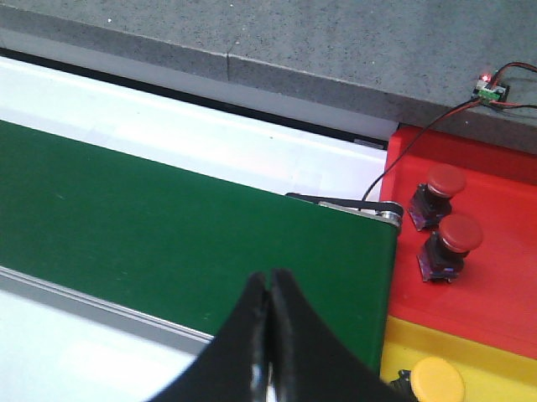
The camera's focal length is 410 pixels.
Input: up or down in the image to move the gripper away from the yellow button seen at column 435, row 380?
a: up
b: down
Output: a
Input: For the yellow button seen at column 435, row 380 to end up horizontally centred in the image, which way sideways does it need to move?
a: right
b: left
Output: b
Input: In camera-relative terms, what left/right, up/down and forward/back movement carries the red tray seen at column 487, row 307 to the position of the red button seen at column 461, row 234?
a: left: 43 mm / down: 76 mm / back: 37 mm
b: right: 43 mm / up: 76 mm / back: 37 mm
c: right: 43 mm / down: 76 mm / back: 37 mm
d: left: 43 mm / up: 76 mm / back: 37 mm
Output: d
Input: From the camera's view, is the yellow tray seen at column 497, row 374 positioned to the right of the gripper?
a: No
b: Yes
Output: b
